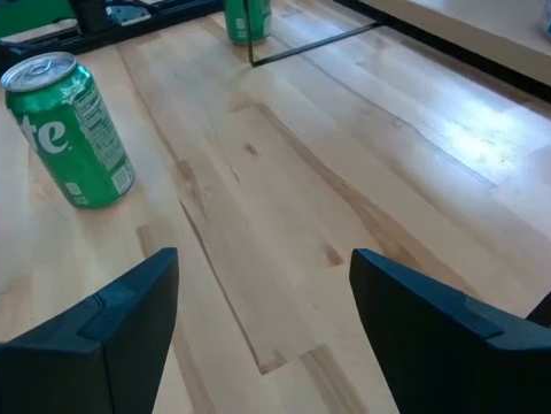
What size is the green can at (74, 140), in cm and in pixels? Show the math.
Physical span ≈ 12.9 cm
Edges: (32, 56), (107, 206)
Span in the image = √((107 - 32)² + (206 - 56)²) = 168 px
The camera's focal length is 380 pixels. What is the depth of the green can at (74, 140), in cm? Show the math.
Distance from the camera = focal length · physical span / span in the image = 380 · 12.9 / 168 = 29.2 cm
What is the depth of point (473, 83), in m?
0.40
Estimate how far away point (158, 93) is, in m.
0.47
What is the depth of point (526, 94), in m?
0.37
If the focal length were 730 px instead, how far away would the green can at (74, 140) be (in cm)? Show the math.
Distance from the camera = focal length · physical span / span in the image = 730 · 12.9 / 168 = 56.1 cm
